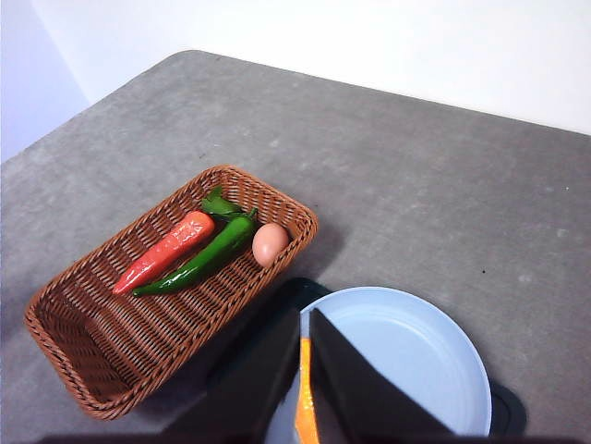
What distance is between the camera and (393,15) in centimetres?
64.8

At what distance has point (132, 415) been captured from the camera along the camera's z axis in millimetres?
411

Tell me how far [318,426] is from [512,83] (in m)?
0.64

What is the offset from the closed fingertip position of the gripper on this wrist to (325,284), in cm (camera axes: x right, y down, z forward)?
(2.5, 4.5, 36.3)

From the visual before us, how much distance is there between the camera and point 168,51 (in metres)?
1.05

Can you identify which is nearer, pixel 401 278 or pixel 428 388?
pixel 428 388

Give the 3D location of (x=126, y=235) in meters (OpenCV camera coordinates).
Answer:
(-0.208, 0.017, 0.492)

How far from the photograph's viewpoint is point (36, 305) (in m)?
0.44

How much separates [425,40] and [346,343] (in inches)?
25.70

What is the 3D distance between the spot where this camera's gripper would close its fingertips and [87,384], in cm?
33.5

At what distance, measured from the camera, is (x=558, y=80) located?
0.57 m

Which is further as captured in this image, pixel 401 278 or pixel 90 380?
pixel 401 278

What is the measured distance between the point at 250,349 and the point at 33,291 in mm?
314

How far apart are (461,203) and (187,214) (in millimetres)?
355

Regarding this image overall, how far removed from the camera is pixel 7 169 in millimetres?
749

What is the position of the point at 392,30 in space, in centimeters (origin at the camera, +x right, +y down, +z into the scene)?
(14.3, -30.2, 66.4)

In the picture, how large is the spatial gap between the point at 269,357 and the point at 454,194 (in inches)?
20.22

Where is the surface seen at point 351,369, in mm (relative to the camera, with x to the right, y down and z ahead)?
(10, 30, 84)

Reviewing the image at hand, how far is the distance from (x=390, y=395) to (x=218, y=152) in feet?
2.16

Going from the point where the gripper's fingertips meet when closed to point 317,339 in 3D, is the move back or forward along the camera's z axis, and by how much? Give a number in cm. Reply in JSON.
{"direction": "back", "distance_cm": 2.5}

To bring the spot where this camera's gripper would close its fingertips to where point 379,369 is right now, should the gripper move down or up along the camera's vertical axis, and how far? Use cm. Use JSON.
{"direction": "down", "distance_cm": 11.3}

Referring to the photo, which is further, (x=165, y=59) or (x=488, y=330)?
(x=165, y=59)

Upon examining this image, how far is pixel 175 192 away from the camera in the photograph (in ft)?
1.75

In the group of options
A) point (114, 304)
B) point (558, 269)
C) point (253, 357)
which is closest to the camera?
point (253, 357)

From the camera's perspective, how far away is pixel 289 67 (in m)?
0.85

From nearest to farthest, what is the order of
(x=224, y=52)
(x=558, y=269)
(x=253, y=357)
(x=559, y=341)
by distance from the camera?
(x=253, y=357) → (x=559, y=341) → (x=558, y=269) → (x=224, y=52)

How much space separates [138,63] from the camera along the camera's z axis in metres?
1.16
